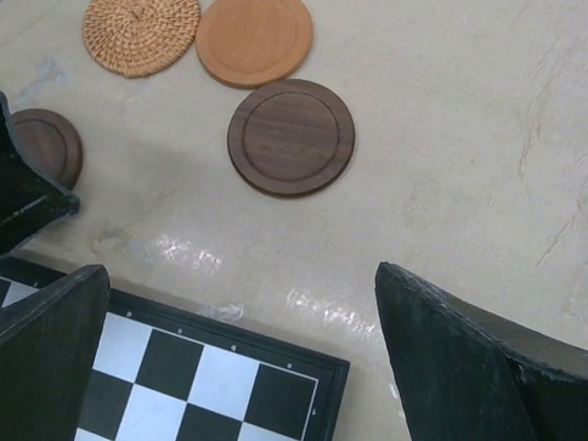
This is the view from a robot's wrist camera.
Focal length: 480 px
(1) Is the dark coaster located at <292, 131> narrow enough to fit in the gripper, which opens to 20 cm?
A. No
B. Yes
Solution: B.
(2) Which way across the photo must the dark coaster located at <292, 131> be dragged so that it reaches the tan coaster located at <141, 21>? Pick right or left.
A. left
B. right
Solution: A.
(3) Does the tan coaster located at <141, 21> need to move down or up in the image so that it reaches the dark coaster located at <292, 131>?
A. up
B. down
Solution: B.
